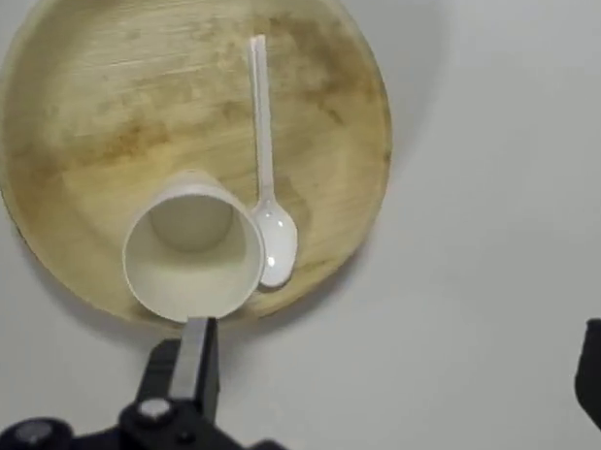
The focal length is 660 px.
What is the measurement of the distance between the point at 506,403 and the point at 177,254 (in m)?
0.316

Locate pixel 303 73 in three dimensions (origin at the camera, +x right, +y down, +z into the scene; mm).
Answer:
(1, -100, 446)

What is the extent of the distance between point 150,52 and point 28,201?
0.405 feet

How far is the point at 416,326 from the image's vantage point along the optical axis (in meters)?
0.536

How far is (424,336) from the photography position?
0.540 metres

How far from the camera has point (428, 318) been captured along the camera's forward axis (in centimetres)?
53.7

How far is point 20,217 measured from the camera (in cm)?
41.7

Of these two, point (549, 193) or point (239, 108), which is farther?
point (549, 193)

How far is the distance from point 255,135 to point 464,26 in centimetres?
17.3

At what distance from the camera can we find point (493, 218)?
0.528 m

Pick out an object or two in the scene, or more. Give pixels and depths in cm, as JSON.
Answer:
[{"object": "plate", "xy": [118, 78], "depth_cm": 42.6}, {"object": "spoon", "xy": [266, 159], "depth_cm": 45.1}]

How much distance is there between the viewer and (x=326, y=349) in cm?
52.6

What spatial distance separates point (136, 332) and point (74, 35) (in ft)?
0.711

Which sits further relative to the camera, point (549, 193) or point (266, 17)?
point (549, 193)

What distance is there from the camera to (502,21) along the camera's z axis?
0.495m

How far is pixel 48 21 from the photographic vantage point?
0.393m

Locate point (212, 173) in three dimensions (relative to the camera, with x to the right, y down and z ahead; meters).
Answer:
(-0.061, -0.036, 0.458)
